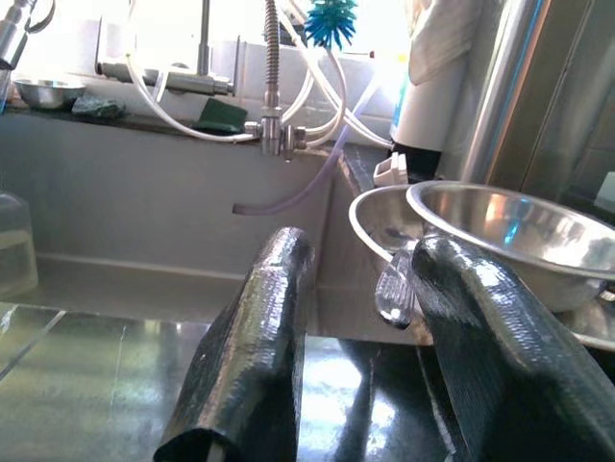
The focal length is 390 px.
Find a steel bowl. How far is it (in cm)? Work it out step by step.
Position in the image: (39, 93)
Edge pixels: (48, 109), (50, 80)
Apparent size = √((50 - 48)² + (109 - 80)²) = 29 px
Real size ≈ 4.1 cm
Depth = focal length × real size / apparent size = 390 × 4.1 / 29 = 55.1 cm
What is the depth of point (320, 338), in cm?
14.9
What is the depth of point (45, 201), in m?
0.572
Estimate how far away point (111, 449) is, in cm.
9.9
